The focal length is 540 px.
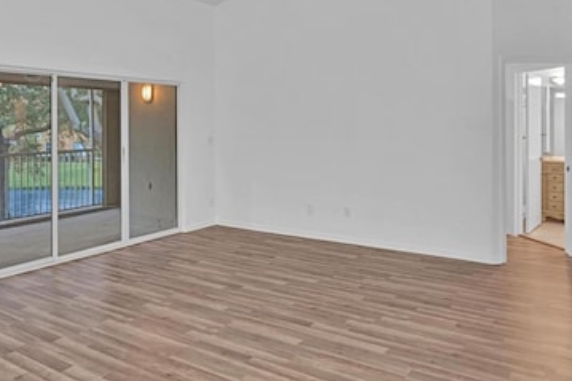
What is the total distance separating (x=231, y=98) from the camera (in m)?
7.15

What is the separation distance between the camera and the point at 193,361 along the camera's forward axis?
10.6 feet

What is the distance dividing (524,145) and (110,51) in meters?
5.09

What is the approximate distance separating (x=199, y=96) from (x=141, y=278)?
292 centimetres

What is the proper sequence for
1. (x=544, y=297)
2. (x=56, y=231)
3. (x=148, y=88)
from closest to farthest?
1. (x=544, y=297)
2. (x=56, y=231)
3. (x=148, y=88)

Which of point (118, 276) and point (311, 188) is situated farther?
point (311, 188)

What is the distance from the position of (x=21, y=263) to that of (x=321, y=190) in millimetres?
3323

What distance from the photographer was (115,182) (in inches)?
239

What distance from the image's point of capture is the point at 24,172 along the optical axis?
17.0ft

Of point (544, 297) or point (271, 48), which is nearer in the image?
point (544, 297)

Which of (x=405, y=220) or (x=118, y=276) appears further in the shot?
(x=405, y=220)

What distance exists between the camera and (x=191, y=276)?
197 inches

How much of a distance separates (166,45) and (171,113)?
0.86 m

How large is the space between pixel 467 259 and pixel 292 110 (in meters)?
2.60

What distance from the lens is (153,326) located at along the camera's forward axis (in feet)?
12.4

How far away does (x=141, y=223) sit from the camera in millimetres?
6497

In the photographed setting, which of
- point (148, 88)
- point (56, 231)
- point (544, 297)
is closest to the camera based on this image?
point (544, 297)

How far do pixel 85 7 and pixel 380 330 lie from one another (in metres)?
4.16

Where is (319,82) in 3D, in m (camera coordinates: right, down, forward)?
(0.39, -1.30, 6.41)

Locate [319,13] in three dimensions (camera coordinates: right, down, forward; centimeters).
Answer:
(39, -209, 629)

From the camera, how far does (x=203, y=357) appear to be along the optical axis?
329cm

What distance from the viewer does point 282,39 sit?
662 cm

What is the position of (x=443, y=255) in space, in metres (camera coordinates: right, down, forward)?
(1.60, 0.65, 5.76)
